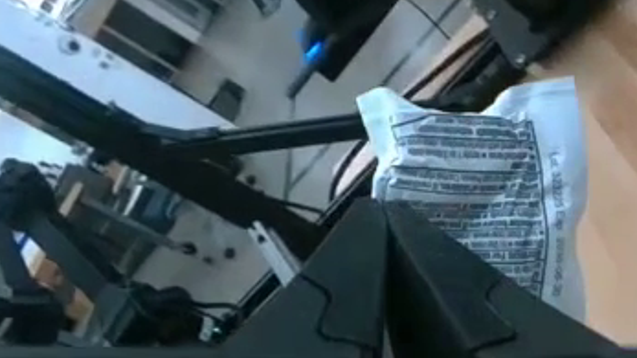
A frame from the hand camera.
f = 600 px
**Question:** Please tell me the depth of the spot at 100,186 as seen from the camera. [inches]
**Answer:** 168.2 in

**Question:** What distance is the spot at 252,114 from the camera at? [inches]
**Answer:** 188.8 in

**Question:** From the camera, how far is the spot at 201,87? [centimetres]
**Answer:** 491.4 cm

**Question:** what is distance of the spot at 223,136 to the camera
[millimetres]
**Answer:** 607 mm

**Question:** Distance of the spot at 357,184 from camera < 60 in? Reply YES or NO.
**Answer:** YES

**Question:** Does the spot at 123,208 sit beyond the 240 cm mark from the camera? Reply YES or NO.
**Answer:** YES

